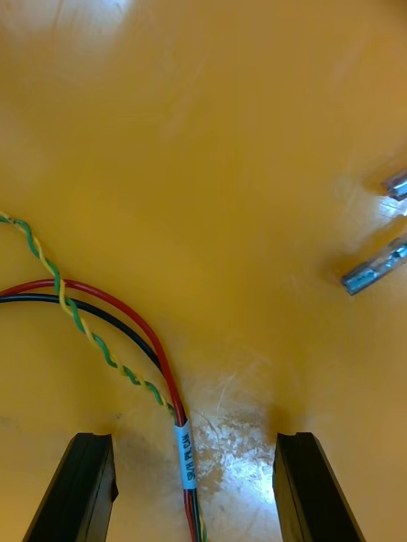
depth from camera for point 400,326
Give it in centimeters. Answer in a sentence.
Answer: The camera sees point 400,326 at a depth of 9.5 centimeters.
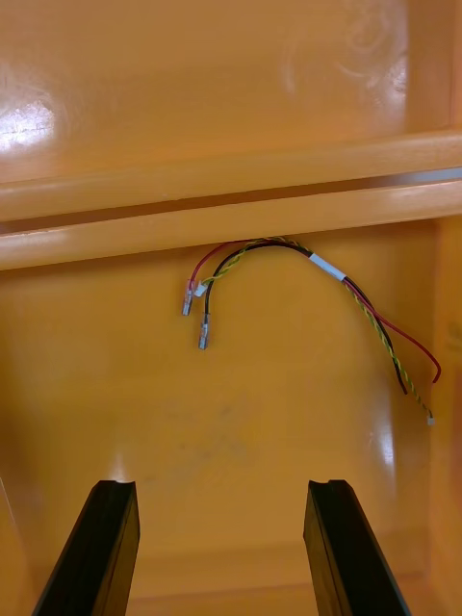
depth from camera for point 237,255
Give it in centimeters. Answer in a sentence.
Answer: The camera sees point 237,255 at a depth of 22.2 centimeters.
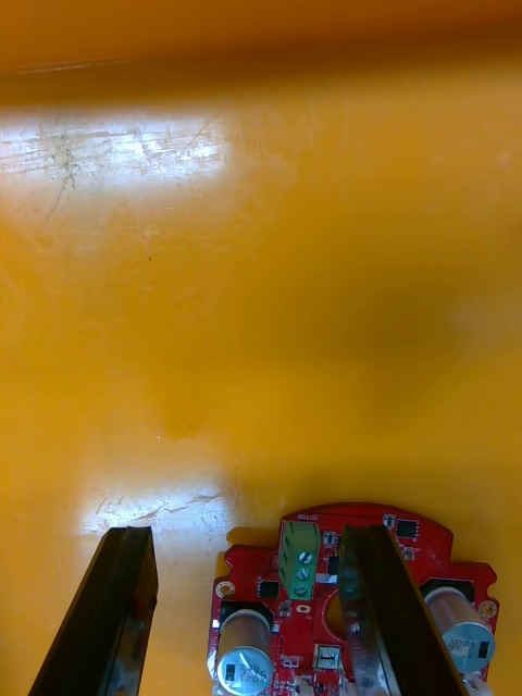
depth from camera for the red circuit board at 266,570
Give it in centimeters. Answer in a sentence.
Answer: The camera sees the red circuit board at 266,570 at a depth of 13.5 centimeters.
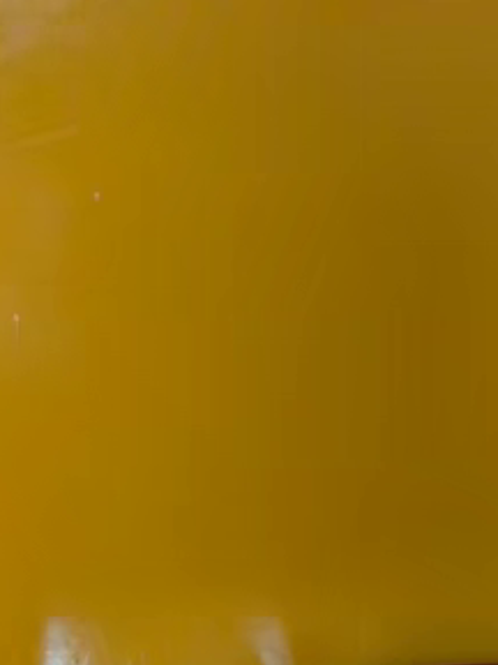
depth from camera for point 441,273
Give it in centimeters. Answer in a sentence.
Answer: The camera sees point 441,273 at a depth of 9.0 centimeters.
